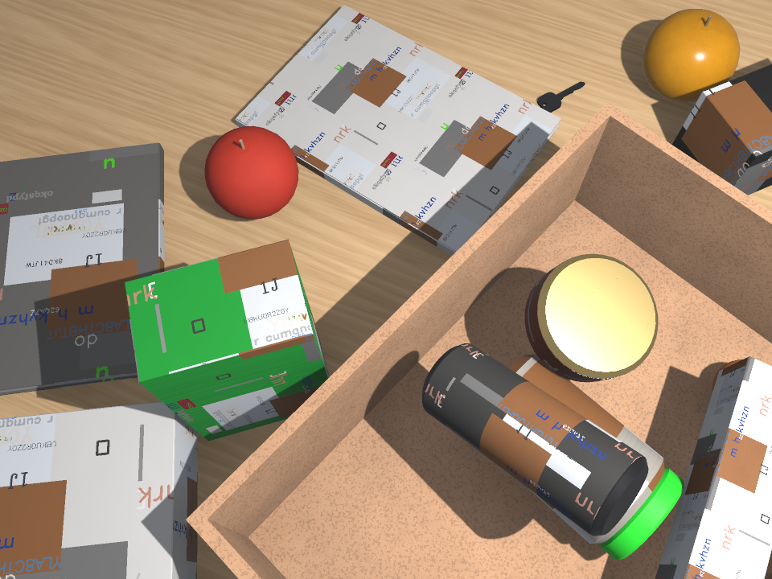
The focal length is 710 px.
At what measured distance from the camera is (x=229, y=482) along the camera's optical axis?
0.41 meters

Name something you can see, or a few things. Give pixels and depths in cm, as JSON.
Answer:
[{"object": "key", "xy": [556, 100], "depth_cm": 66.5}, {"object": "box", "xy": [227, 340], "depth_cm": 41.0}]

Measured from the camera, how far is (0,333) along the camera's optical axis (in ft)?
1.88

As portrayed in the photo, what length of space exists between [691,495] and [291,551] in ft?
0.90

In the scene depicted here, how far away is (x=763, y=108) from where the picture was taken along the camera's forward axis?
564mm

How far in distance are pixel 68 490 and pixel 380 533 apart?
0.21 metres

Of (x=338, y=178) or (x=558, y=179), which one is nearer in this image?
(x=558, y=179)

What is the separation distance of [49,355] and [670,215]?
495mm

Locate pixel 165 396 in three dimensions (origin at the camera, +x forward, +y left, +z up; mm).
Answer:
(435, 134, -65)

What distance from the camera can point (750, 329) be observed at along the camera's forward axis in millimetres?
569

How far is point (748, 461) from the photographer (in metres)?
0.44

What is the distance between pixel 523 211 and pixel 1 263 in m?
0.43

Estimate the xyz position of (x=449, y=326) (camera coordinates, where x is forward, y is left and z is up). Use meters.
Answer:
(0.569, -0.051, -0.030)

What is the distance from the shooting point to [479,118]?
0.65 metres

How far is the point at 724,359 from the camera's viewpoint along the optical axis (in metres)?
0.56

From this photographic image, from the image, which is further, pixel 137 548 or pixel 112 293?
pixel 112 293

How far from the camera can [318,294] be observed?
0.59 meters

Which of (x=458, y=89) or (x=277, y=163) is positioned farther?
(x=458, y=89)
